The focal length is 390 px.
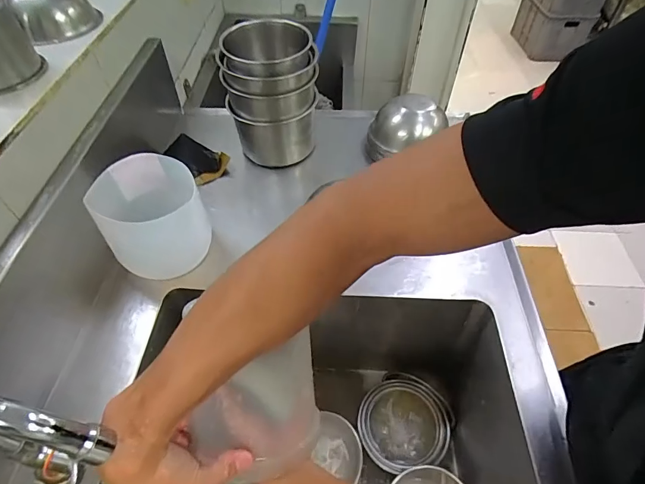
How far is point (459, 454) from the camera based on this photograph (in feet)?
2.24

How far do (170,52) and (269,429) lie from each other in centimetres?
105.2

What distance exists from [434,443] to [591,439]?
353 mm

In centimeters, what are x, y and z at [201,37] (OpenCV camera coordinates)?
(-35.2, -59.7, 113.5)

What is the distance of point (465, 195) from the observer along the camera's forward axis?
227 millimetres

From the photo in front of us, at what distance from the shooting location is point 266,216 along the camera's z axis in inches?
30.88

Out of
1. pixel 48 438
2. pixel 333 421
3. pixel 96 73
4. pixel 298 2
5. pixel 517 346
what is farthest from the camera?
pixel 298 2

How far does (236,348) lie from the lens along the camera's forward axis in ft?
0.94

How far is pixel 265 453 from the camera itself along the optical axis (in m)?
0.36

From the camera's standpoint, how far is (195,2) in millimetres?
1061

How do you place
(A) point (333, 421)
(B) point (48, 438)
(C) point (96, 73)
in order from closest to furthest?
(B) point (48, 438), (C) point (96, 73), (A) point (333, 421)

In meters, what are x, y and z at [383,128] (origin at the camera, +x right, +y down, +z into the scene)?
(0.125, -0.233, 0.797)

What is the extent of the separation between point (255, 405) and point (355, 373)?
52.0cm

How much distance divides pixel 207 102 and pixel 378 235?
0.86 meters

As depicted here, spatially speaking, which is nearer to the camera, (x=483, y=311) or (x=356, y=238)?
(x=356, y=238)

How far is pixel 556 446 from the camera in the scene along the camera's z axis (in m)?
0.47

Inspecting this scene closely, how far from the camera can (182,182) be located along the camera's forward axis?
0.63m

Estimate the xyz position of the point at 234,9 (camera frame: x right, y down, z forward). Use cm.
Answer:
(-29.9, -79.2, 132.4)

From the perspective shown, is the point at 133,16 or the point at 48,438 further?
the point at 133,16

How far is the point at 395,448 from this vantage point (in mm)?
733

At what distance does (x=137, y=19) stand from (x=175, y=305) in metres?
0.74

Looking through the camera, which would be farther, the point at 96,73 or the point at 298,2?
the point at 298,2

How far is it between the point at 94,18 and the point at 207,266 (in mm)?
479
